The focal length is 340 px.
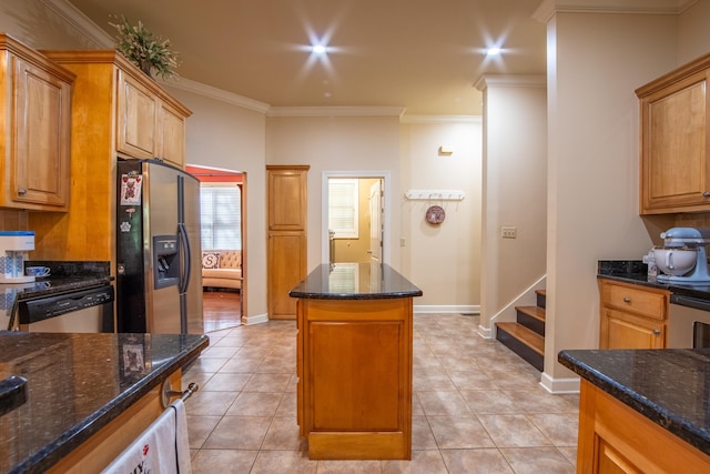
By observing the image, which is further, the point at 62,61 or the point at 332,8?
the point at 332,8

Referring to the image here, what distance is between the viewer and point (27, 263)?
2270 millimetres

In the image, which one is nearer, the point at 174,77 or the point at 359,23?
the point at 359,23

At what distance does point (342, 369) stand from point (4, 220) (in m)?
2.41

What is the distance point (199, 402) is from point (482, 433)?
1.96 metres

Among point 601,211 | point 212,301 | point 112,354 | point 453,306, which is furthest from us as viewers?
point 212,301

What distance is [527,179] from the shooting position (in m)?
3.82

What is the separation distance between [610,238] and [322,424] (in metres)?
2.48

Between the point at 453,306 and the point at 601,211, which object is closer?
the point at 601,211

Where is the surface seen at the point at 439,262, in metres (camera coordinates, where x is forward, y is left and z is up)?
(5.09, -1.28, -0.38)

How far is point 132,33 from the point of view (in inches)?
103

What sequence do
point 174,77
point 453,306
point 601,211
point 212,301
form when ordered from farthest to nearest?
point 212,301, point 453,306, point 174,77, point 601,211

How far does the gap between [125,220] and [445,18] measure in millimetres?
2936

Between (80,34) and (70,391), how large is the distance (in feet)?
11.3

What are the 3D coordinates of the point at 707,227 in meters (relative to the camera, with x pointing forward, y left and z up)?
(2.45, -2.56, 0.07)

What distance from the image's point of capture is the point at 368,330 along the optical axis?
1.81m

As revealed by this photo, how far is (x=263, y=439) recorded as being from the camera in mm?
2021

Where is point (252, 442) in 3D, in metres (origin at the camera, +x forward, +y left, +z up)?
(1.99, 0.61, -1.21)

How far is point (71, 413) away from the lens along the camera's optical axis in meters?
0.55

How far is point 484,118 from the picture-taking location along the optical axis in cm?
393

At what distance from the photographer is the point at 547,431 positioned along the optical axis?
2100mm

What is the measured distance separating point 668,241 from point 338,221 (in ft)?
16.4

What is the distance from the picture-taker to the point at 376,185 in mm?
5055
